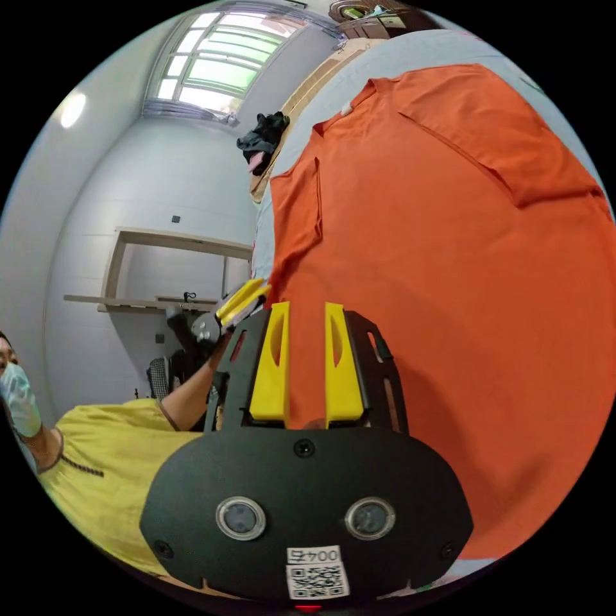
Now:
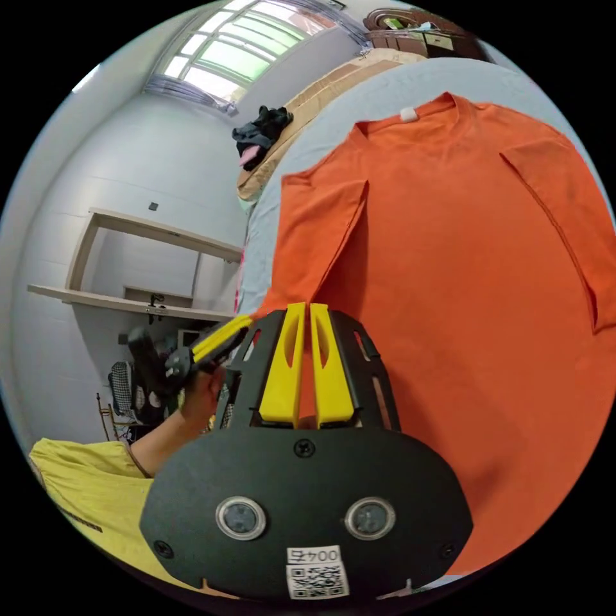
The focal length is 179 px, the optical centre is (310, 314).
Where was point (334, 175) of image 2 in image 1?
[303, 169]
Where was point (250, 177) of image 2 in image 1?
[260, 181]
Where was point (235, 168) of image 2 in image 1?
[246, 175]
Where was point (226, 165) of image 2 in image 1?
[236, 174]
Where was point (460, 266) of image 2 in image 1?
[367, 199]
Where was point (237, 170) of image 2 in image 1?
[247, 177]
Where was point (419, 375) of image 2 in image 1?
[349, 274]
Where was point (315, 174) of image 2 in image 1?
[294, 171]
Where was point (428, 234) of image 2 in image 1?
[350, 189]
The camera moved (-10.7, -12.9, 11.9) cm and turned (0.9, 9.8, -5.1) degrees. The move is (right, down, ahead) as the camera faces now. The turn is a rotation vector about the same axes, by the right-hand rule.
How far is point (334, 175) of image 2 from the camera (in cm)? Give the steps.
Match in image 1: (303, 169)
Lens distortion: too large to triangulate
Estimated depth ≈ 31.3 cm
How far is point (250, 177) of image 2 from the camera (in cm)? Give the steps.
Match in image 1: (260, 181)
Lens distortion: too large to triangulate
Estimated depth ≈ 163.5 cm
